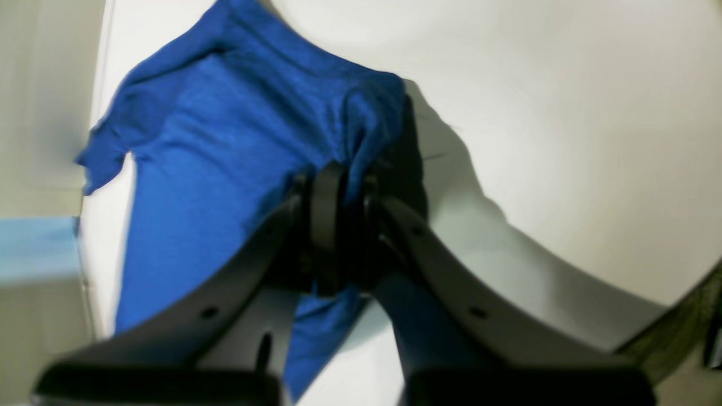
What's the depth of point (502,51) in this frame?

0.125 meters

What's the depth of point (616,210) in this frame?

0.102 meters

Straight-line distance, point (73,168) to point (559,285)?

0.901 meters

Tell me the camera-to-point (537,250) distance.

0.117 meters

